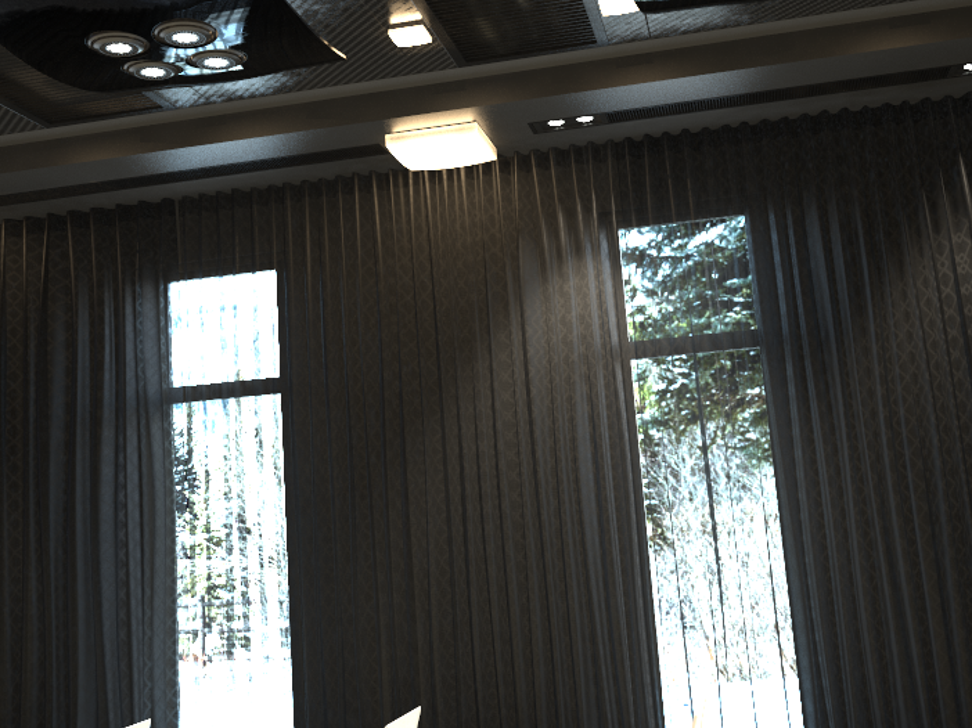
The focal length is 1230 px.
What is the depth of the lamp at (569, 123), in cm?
656.8
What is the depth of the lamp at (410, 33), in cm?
556.2
